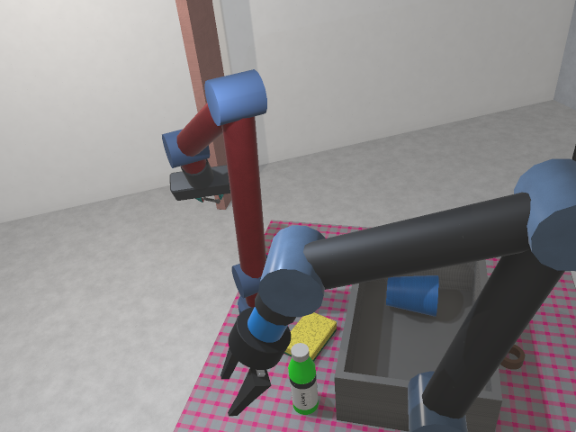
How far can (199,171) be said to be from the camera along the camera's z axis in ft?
3.590

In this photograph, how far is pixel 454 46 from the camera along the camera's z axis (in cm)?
320.5

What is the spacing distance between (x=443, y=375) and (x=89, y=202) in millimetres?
2771

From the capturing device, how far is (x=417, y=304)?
1051 mm

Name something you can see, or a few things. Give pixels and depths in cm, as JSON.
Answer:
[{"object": "cup", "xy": [413, 293], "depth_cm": 105.1}, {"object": "bottle", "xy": [302, 380], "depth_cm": 86.7}]

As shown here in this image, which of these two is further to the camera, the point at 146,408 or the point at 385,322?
the point at 146,408

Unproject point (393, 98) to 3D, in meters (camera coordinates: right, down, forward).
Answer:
(0.680, -0.756, 3.275)

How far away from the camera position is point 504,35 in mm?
3270

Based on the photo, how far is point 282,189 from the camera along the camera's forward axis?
298.0cm

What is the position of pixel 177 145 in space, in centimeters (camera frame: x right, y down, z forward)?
(-21.7, -13.9, 100.2)

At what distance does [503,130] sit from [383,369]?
2.805 metres

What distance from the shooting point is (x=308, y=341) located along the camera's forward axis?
3.379 feet

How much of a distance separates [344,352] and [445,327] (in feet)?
0.958

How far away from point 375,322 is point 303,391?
26.9cm

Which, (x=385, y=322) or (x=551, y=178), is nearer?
(x=551, y=178)

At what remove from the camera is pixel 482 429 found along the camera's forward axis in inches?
32.69

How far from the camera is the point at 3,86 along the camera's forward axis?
101.13 inches

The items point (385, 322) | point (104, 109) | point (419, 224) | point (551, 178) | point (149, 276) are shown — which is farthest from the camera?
point (104, 109)
